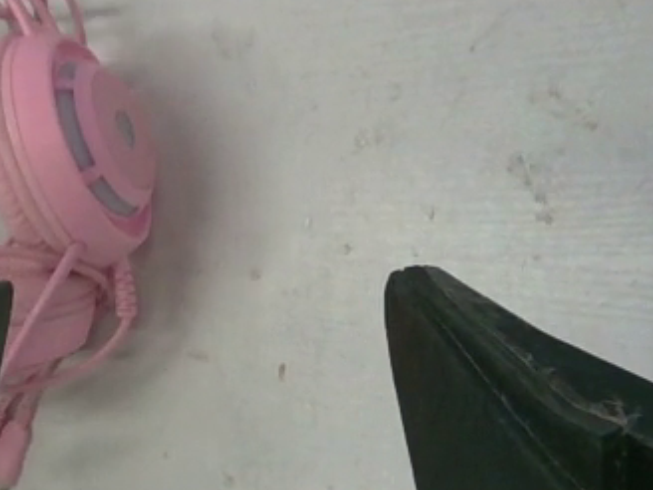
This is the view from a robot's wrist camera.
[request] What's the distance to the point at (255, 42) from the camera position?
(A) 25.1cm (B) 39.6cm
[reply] B
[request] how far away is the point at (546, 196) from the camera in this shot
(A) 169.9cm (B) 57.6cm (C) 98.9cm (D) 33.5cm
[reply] D
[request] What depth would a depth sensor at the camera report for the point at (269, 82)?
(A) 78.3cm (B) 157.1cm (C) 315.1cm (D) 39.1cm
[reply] D
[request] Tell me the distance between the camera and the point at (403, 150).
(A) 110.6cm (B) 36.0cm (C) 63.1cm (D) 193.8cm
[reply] B
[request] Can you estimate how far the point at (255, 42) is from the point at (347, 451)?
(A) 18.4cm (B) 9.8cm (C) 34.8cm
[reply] A
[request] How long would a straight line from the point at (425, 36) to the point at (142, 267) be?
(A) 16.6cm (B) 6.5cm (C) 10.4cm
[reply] A
